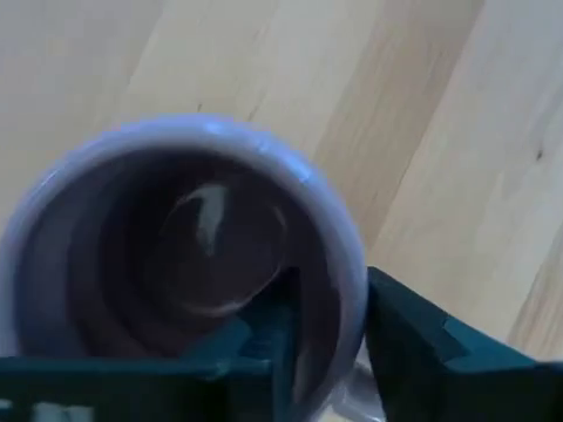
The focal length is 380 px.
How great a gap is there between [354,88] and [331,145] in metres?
0.031

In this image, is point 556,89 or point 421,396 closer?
point 421,396

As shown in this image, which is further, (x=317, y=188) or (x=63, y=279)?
(x=63, y=279)

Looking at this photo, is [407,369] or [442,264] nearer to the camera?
[407,369]

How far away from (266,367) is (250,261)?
0.123m

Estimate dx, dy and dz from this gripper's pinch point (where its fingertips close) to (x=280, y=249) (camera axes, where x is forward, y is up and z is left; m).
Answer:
(0.065, 0.003, 0.014)

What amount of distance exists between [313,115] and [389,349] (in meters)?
0.136

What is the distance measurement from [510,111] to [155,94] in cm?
18.5

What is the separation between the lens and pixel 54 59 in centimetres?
17.8

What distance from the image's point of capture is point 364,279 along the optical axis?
0.091m

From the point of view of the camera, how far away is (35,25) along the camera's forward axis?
0.176 meters

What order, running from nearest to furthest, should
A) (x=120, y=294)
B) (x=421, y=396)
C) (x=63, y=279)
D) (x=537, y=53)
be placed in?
(x=421, y=396) → (x=63, y=279) → (x=120, y=294) → (x=537, y=53)

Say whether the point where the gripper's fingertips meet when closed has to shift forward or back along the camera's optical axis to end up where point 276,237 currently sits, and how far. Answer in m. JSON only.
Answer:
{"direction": "forward", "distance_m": 0.065}

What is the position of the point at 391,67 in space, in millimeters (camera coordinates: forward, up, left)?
(193, 74, -56)

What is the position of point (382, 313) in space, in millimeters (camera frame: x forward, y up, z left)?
(82, -23, -22)

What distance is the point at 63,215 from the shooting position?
10.3cm

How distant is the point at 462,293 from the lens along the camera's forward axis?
206mm

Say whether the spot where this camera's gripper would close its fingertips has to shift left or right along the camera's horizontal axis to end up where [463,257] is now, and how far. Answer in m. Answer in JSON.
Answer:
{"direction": "right", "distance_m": 0.086}

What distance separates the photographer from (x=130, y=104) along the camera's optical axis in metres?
0.183

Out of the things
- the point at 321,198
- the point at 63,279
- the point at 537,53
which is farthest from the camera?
the point at 537,53

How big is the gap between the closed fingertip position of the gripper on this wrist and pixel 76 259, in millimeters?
79

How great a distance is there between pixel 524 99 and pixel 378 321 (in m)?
0.181

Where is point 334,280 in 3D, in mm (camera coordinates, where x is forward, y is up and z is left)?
(93, -17, -13)

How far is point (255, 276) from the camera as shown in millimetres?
177

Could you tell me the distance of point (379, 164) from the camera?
7.71 inches

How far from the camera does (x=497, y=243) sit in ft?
0.674

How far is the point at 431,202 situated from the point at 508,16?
0.107m
